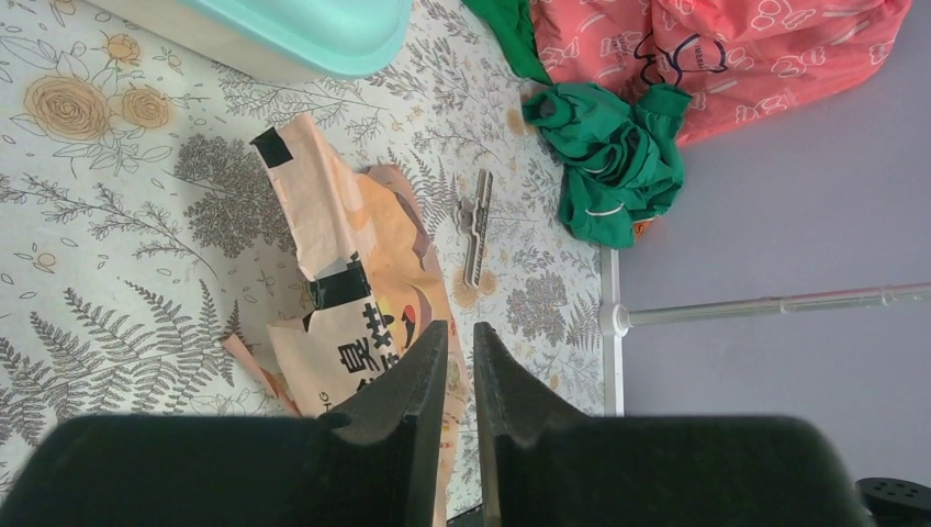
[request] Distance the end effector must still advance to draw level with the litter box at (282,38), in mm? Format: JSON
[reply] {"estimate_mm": 214}
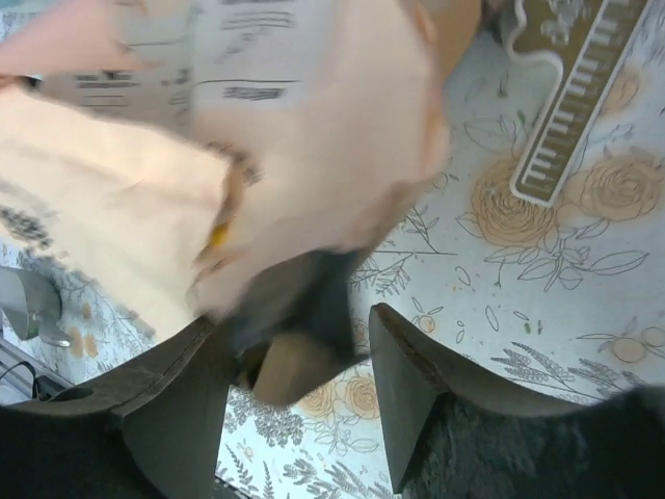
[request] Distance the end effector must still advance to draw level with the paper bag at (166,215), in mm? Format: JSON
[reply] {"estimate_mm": 12}
